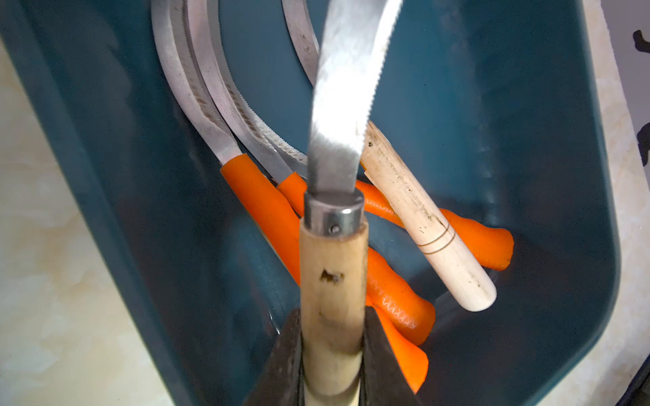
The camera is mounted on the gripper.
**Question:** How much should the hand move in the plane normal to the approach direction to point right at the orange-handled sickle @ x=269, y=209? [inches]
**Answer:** The sideways and vertical offset from the gripper's axis to the orange-handled sickle @ x=269, y=209 is 1.2 in left and 1.0 in up.

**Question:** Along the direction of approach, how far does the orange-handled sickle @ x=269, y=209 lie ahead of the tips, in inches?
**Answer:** The orange-handled sickle @ x=269, y=209 lies ahead of the gripper tips, along the gripper axis, by 1.7 in.

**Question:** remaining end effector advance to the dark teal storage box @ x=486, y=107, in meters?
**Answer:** The approach-axis offset between the TCP and the dark teal storage box @ x=486, y=107 is 0.135 m.

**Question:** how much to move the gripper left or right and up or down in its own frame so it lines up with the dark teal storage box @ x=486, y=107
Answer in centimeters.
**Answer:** The sideways and vertical offset from the gripper's axis to the dark teal storage box @ x=486, y=107 is 13.1 cm right and 6.3 cm up.

